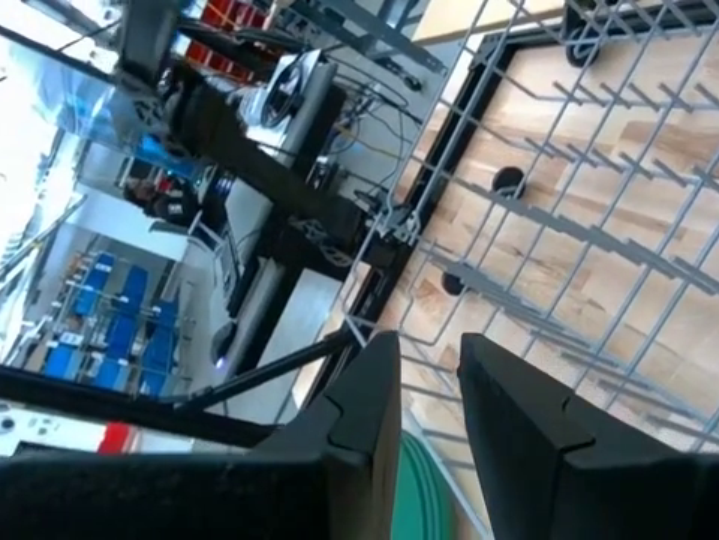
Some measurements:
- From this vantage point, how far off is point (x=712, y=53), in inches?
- Looks like 16.4 inches.
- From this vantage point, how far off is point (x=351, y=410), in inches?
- Looks like 2.7 inches.
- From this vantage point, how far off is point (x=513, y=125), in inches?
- Looks like 25.6 inches.
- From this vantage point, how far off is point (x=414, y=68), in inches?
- Looks like 113.0 inches.
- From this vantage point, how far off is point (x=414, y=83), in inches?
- Looks like 113.8 inches.
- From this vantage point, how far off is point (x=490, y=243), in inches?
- Looks like 23.5 inches.
